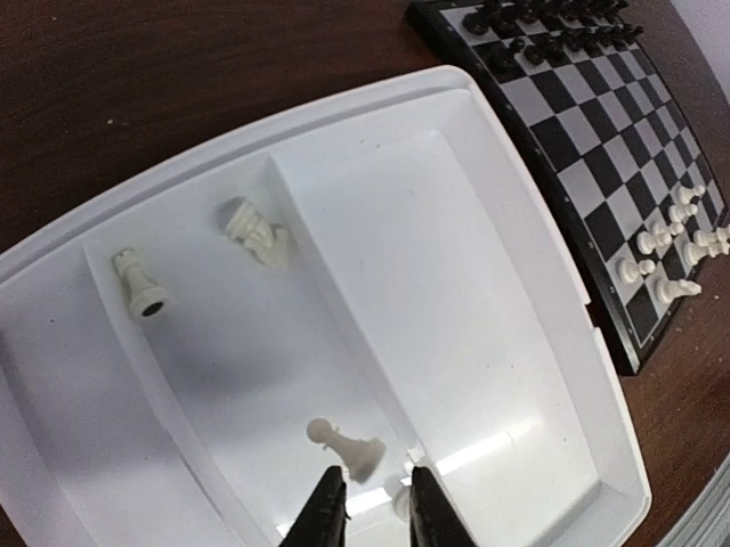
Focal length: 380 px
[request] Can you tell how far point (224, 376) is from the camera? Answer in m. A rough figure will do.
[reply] approx. 0.15 meters
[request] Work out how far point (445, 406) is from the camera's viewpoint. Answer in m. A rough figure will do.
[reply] approx. 0.18 meters
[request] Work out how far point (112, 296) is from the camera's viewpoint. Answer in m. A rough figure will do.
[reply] approx. 0.12 meters
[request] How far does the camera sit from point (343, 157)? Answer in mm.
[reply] approx. 178 millimeters
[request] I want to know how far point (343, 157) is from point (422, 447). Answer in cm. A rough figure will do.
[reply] approx. 14 centimeters
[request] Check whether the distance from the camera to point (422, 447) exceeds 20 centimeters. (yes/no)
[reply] no
